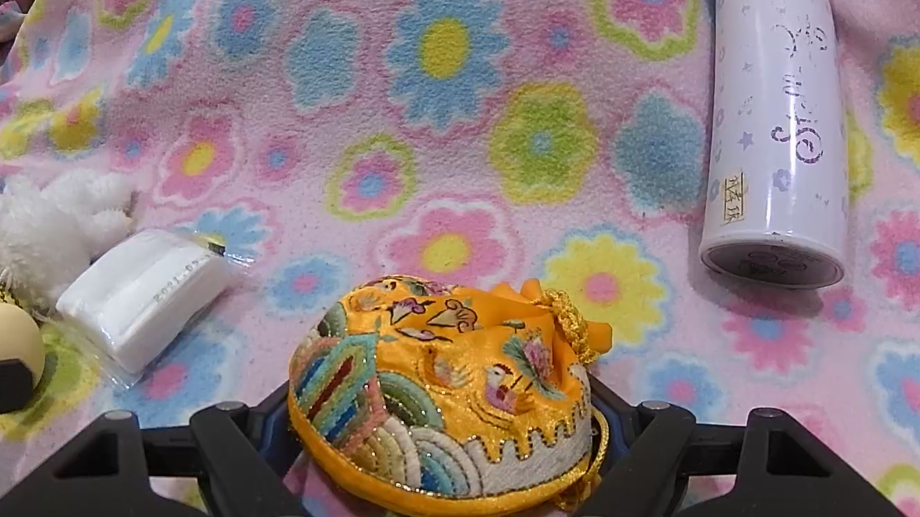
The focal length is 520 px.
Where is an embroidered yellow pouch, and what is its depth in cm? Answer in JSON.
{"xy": [440, 401], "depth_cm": 9.5}
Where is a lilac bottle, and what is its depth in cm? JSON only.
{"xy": [778, 180], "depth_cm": 16.1}
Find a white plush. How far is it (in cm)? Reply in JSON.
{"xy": [42, 236], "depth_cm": 17.0}
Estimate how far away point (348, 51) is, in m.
0.253
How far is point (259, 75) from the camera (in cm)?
26.6
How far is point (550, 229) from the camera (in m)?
0.224
